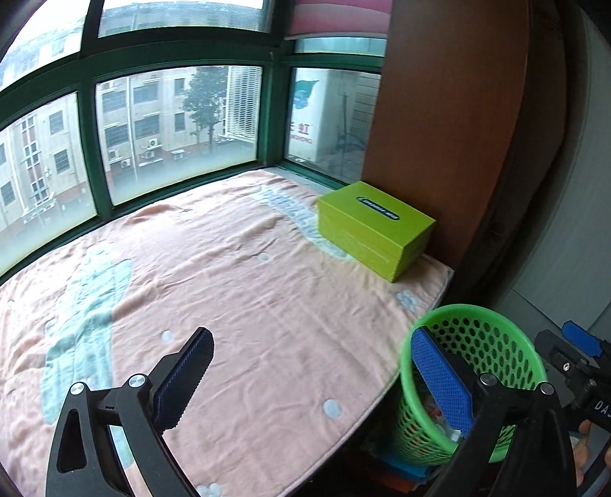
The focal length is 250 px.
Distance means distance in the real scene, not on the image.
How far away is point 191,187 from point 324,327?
61.9cm

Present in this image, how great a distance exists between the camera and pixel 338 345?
0.323 m

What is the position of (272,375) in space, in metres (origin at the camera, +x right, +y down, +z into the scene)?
(-0.043, 0.161, 0.281)

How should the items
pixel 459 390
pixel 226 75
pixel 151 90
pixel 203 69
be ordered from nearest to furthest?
pixel 459 390 → pixel 151 90 → pixel 203 69 → pixel 226 75

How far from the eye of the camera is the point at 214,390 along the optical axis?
25.3 cm

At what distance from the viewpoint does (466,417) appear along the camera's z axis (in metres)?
0.051

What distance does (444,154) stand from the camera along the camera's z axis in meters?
0.405

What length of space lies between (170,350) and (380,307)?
332mm

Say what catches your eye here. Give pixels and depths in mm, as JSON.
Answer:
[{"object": "basket", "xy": [491, 332], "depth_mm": 330}, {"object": "lime-green box", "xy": [375, 228], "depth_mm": 419}, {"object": "peach blanket", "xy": [231, 284], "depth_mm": 404}, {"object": "brown wooden panel", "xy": [451, 109], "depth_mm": 354}]

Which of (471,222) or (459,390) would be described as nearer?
(459,390)

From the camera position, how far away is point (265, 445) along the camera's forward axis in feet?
0.671

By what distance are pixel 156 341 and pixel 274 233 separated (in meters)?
0.332

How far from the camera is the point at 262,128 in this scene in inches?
32.54

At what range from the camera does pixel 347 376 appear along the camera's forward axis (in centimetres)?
28.5

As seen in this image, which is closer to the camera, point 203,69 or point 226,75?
point 203,69

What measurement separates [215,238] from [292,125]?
0.595 m

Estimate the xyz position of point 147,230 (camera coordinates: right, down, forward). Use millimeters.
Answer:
(-384, -48, 510)

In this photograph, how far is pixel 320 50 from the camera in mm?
611
